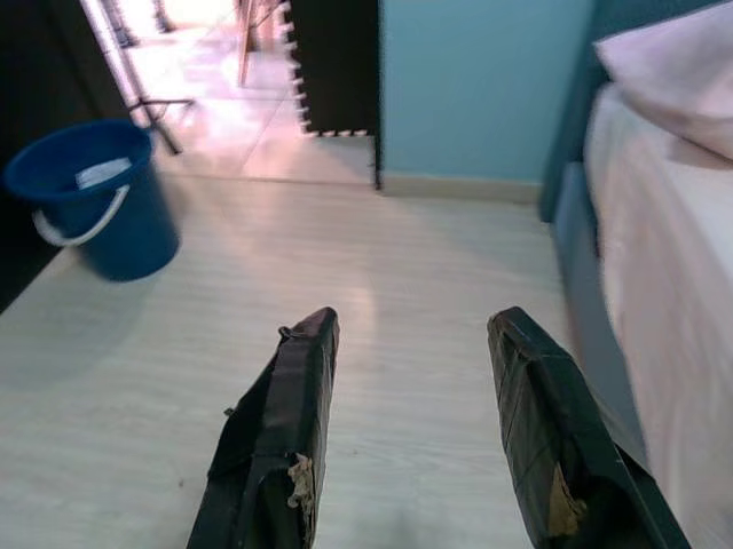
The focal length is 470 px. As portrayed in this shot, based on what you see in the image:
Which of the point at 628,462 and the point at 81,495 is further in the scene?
the point at 81,495

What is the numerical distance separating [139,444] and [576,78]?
1.105 meters

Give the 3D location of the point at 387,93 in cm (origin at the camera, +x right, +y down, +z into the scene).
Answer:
(5.6, -41.0, 109.3)

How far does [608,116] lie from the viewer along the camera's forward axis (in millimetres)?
794

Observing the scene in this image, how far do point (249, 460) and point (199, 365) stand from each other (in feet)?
3.106

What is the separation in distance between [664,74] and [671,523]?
814 millimetres

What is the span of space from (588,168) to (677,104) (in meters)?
0.230

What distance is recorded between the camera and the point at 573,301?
36.30 inches

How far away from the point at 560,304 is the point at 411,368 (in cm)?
35.0

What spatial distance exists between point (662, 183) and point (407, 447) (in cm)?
56.3

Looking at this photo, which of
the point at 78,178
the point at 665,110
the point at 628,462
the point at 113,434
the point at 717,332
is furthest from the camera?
the point at 78,178

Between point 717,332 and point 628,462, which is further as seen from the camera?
point 717,332

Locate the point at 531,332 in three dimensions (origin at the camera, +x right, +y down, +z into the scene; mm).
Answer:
(32, 12, 89)

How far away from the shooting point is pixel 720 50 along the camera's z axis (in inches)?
23.72

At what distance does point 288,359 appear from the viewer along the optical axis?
0.078 m

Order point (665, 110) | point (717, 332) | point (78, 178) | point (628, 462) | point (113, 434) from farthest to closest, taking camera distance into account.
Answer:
point (78, 178)
point (113, 434)
point (665, 110)
point (717, 332)
point (628, 462)

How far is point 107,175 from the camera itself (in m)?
1.154

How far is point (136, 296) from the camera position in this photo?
42.97 inches

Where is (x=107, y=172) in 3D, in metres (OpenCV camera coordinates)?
(-0.639, -0.238, 1.159)

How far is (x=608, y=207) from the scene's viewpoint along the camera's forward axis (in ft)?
2.425

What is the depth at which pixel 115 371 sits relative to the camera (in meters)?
0.946

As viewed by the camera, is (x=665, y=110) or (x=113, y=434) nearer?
(x=665, y=110)

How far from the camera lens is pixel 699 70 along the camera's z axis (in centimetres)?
62.9
